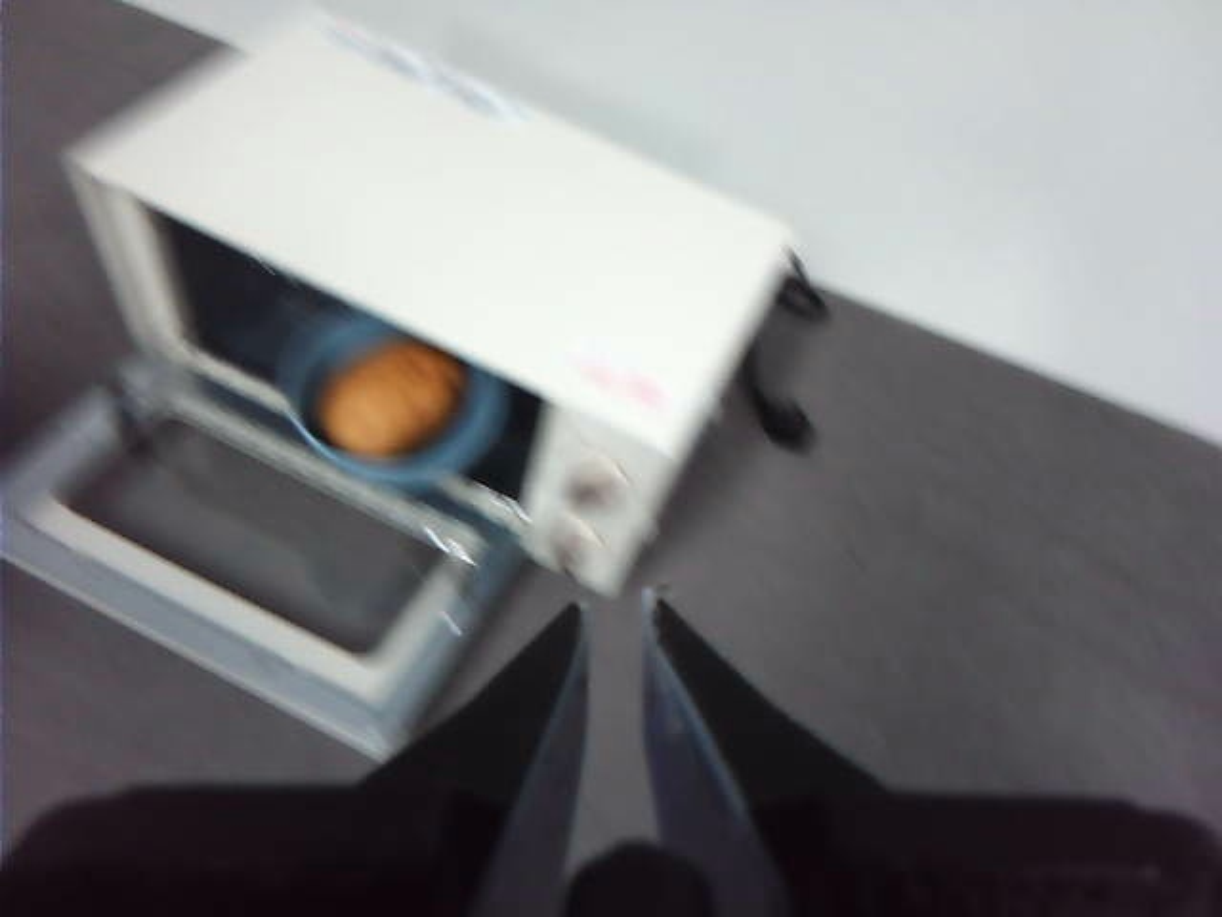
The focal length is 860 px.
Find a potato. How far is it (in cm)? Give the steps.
Position in the image: (388, 396)
Edges: (365, 351), (419, 448)
Size in pixels = sqrt((419 - 365)**2 + (448 - 351)**2) = 111 px
True size ~ 6.4 cm
Depth = focal length * true size / size in pixels = 860 * 6.4 / 111 = 49.6 cm
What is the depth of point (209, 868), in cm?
5.2
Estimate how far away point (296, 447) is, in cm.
57.0
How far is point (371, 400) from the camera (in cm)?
49.0
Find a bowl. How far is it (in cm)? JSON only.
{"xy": [484, 436], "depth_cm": 50.9}
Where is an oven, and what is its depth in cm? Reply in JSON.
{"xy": [480, 230], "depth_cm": 48.1}
